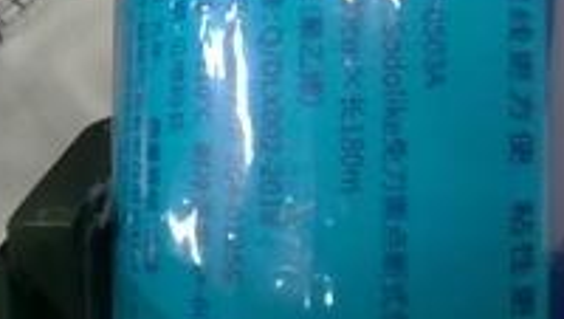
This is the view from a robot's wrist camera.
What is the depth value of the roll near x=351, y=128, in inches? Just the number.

2.2

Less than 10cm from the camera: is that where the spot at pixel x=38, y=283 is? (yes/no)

Yes

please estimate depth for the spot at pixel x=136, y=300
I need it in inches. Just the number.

2.6

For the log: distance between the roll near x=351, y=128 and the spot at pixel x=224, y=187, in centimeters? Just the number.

1.3

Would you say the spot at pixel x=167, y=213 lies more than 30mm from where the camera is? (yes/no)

Yes

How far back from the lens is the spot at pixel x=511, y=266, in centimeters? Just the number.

5.7

